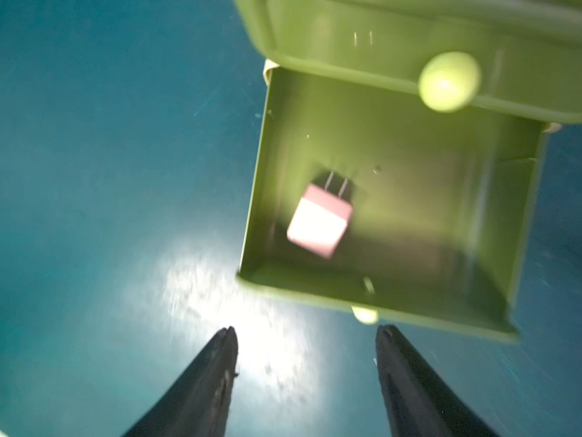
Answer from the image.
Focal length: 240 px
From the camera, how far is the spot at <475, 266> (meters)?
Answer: Somewhere near 0.203 m.
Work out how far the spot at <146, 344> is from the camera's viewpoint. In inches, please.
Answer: Looks like 9.3 in.
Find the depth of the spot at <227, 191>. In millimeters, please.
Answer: Somewhere near 227 mm.
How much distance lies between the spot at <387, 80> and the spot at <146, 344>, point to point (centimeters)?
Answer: They're about 28.2 cm apart.
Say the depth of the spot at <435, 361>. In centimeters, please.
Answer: It's 22.1 cm away.
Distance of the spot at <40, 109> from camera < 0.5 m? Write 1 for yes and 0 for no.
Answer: 1
